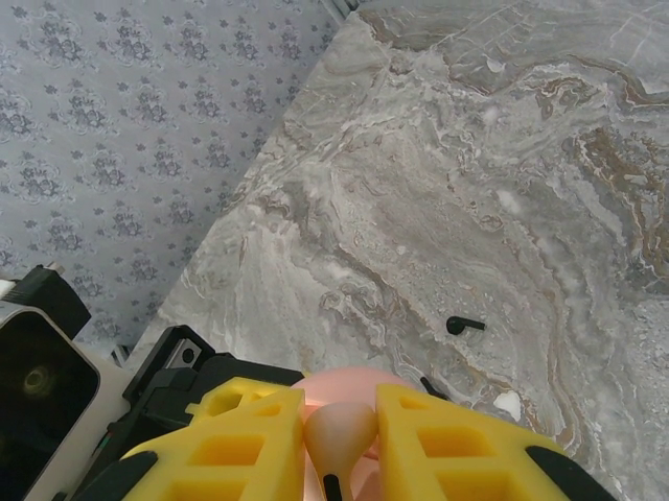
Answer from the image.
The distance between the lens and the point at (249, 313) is 526 mm.
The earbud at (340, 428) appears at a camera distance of 81 mm.
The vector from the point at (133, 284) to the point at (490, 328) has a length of 574 mm.
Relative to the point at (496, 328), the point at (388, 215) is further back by 119 mm.
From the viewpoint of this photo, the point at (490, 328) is 340 mm away.
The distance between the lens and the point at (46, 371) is 119 mm.
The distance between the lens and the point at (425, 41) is 540 mm.
